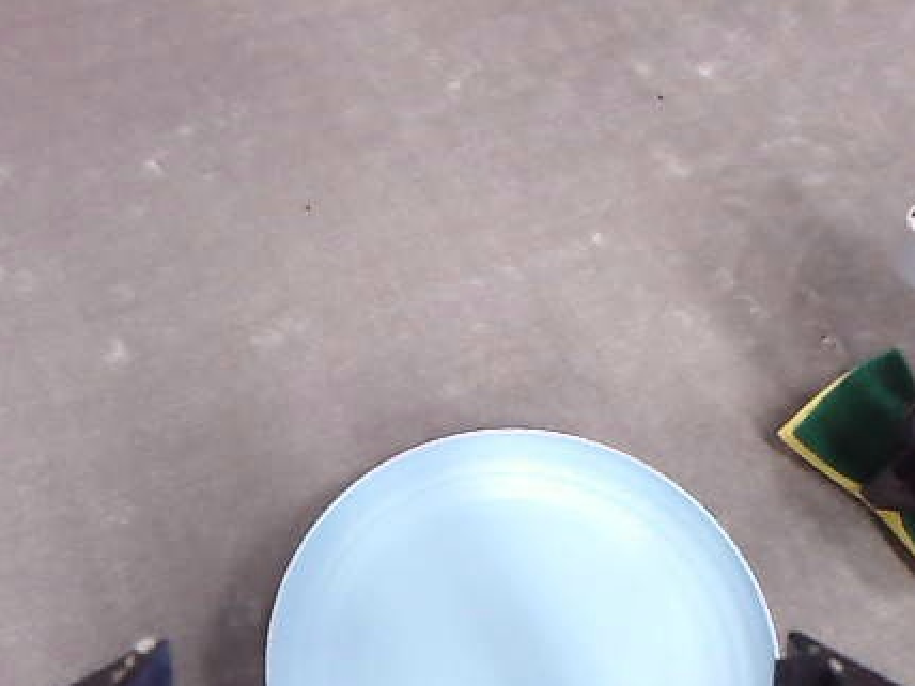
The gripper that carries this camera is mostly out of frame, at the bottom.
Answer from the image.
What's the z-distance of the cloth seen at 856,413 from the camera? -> 43.3 centimeters
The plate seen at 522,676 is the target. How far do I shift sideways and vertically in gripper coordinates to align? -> 1.9 centimeters to the right, 14.3 centimeters down
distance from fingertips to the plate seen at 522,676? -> 26.7 centimeters
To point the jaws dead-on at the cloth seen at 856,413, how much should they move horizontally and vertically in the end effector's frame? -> 16.9 centimeters to the right, 5.5 centimeters down
